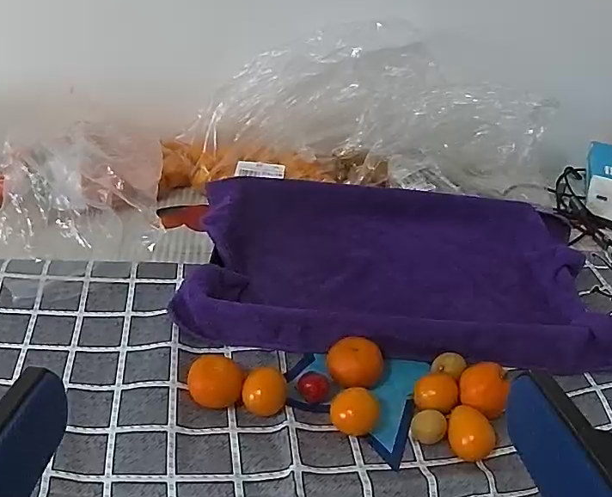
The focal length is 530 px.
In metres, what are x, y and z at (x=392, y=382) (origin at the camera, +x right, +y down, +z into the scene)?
(0.066, 0.102, 0.391)

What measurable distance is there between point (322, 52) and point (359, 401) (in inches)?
15.44

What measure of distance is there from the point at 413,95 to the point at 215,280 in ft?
1.152

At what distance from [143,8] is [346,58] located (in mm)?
250

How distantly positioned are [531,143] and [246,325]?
0.447 m

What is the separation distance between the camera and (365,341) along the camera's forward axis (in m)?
0.385

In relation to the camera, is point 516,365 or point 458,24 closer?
point 516,365

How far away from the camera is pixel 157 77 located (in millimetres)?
611

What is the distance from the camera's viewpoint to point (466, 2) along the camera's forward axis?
596mm

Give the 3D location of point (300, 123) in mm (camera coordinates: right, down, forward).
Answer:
(-6, -148, 614)

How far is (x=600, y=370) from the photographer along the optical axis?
0.397m

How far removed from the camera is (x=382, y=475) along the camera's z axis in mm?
319

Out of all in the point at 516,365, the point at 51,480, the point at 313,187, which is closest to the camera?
the point at 51,480

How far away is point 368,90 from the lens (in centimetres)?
61.4

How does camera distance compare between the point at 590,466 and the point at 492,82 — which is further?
the point at 492,82

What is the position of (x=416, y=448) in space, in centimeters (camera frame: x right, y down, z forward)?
(7.6, 13.8, 34.1)

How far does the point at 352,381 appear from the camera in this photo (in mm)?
371

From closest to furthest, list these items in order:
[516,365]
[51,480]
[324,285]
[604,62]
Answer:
[51,480] < [516,365] < [324,285] < [604,62]

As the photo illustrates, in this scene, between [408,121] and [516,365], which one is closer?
[516,365]

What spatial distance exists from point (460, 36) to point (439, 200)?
23.5 cm

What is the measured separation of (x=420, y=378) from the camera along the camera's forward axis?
14.50 inches

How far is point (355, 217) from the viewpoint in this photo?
55.8 centimetres

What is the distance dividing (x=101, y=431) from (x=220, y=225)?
21.9cm
